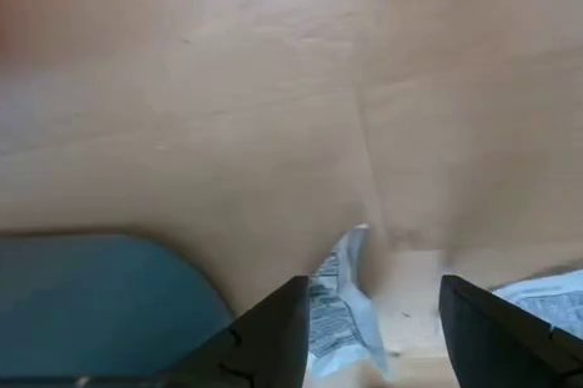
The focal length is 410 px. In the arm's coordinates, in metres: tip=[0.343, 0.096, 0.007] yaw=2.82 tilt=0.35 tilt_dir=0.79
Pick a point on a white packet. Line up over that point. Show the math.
White packet: at (345, 327)
Where the gripper would land: (375, 267)
Offset right in the image ≈ -0.007 m
Offset up in the image ≈ -0.014 m
Image right, in the arm's axes = (cos(yaw), sin(yaw)) = (cos(2.82), sin(2.82)) = (-0.949, 0.316)
Image up, in the arm's axes = (-sin(yaw), cos(yaw)) = (-0.316, -0.949)
Move = offset right · image right + offset up · image up = -0.007 · (-0.949, 0.316) + (-0.014) · (-0.316, -0.949) = (0.011, 0.011) m
Target = tip + move = (0.343, 0.096) + (0.011, 0.011) = (0.354, 0.107) m
Length of the move = √(0.011² + 0.011²) = 0.016 m
Lined up before the move (within 0.02 m)? 0.016 < 0.02, so yes
